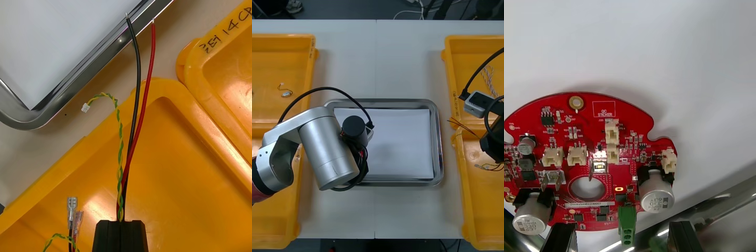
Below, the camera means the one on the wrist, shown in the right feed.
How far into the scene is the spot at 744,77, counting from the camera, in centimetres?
10.2

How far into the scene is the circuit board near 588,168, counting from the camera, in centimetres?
10.2

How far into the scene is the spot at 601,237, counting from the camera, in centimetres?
13.1

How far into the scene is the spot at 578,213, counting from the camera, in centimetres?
11.7

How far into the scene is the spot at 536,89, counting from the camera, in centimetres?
9.8

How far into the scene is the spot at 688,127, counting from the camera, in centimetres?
10.9

